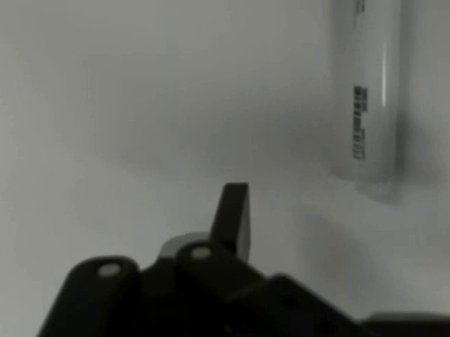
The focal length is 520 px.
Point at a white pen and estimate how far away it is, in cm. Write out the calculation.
Location: (377, 58)
Opposite edges: (350, 38), (399, 38)
Size in pixels = 399 - 350 = 49 px
Actual size ≈ 1.6 cm
Depth = focal length × actual size / size in pixels = 520 × 1.6 / 49 = 17.0 cm
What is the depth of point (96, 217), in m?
0.202
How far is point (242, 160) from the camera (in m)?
0.196
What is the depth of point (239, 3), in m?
0.180
